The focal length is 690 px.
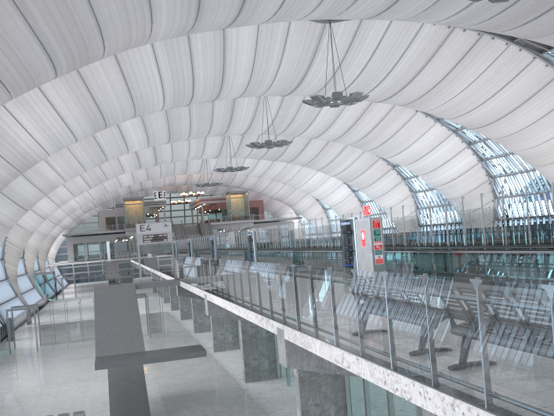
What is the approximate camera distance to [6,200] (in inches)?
2346

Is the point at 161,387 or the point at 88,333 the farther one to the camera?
the point at 88,333

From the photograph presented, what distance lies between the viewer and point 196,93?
4693 cm

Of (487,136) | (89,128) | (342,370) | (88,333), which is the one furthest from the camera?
(487,136)

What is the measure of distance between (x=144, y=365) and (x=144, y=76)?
17220 millimetres

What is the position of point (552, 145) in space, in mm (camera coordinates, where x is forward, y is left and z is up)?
(52660, -21117, 4788)

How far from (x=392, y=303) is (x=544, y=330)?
263 centimetres

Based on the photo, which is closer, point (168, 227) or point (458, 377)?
point (458, 377)

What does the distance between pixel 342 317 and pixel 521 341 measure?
4.05 meters

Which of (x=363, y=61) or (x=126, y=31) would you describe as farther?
(x=363, y=61)

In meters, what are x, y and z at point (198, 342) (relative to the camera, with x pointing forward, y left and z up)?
(46.38, 5.22, -8.98)

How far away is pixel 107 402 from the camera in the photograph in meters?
30.0

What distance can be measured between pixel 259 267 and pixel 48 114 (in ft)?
105

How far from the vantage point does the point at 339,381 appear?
2263cm

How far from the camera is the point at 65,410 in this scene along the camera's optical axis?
2906 cm

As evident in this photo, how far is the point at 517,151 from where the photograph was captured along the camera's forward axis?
55.9 m

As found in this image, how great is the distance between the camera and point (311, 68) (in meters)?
46.7

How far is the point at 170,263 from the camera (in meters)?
34.0

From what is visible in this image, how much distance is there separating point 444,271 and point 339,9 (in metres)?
20.1

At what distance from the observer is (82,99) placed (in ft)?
139

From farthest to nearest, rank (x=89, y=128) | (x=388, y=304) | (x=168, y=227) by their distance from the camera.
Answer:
(x=89, y=128)
(x=168, y=227)
(x=388, y=304)

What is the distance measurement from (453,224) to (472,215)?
44.1 inches

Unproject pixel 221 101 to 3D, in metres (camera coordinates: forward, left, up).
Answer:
(61.22, 4.81, 9.22)
